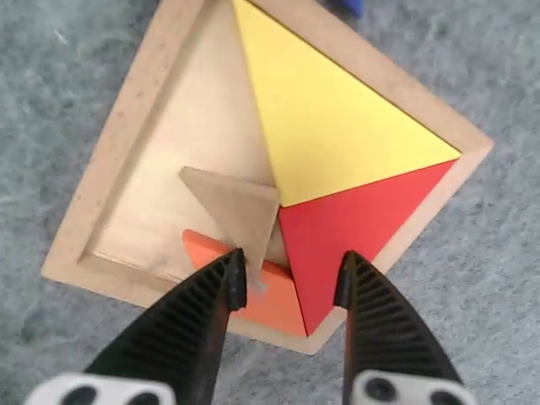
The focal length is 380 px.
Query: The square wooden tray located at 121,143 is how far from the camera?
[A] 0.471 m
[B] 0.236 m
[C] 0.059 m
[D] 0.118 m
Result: [D] 0.118 m
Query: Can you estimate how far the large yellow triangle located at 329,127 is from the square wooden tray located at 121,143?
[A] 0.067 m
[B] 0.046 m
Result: [A] 0.067 m
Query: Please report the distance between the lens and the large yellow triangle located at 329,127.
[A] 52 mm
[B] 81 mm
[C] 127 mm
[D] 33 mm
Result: [C] 127 mm
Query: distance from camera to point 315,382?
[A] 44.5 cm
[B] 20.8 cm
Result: [B] 20.8 cm
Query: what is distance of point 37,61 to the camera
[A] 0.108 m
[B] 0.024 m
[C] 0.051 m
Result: [A] 0.108 m
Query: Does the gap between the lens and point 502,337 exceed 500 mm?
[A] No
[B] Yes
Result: [A] No
